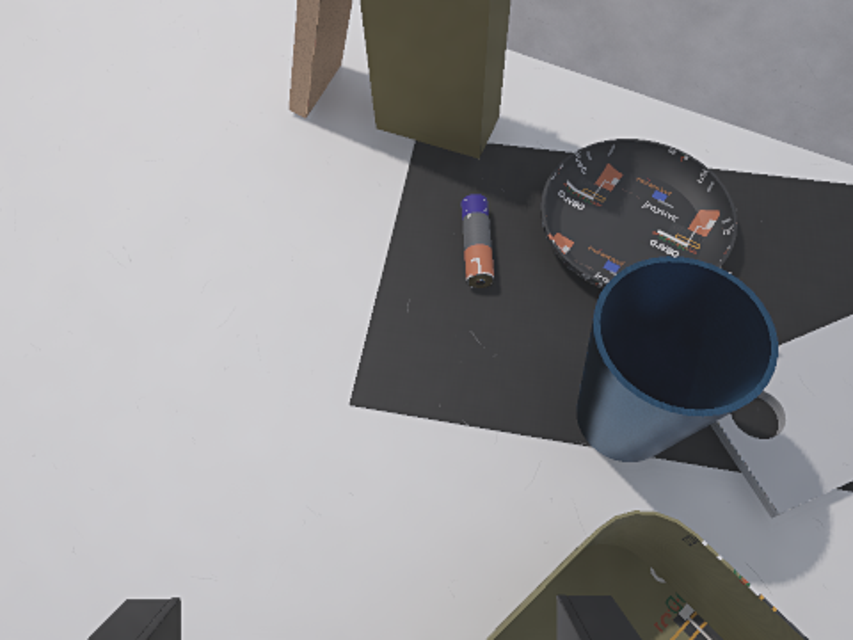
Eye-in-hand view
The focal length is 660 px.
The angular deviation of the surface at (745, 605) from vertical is 0 degrees.
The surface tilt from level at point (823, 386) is 0 degrees.
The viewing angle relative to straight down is 28 degrees.
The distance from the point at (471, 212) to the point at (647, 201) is 13 centimetres.
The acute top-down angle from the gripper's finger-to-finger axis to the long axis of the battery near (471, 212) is 89 degrees.
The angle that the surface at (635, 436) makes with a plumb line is 6 degrees.
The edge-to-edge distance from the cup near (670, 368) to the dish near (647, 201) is 4 centimetres.
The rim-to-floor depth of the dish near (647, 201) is 2 centimetres.
